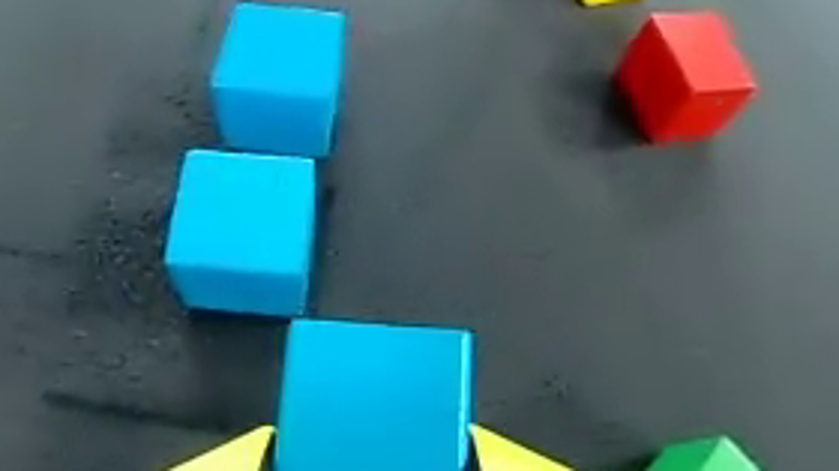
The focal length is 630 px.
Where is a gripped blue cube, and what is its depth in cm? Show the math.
Pixel: (376, 394)
Edges: (280, 411), (468, 425)
Size in pixels = √((468 − 280)² + (425 − 411)²) = 189 px
True size ≈ 2.9 cm
Distance from the camera = focal length × true size ÷ size in pixels = 630 × 2.9 ÷ 189 = 9.7 cm
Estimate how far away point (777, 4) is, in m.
0.238
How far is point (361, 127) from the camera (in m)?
0.186
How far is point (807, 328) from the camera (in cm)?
16.5
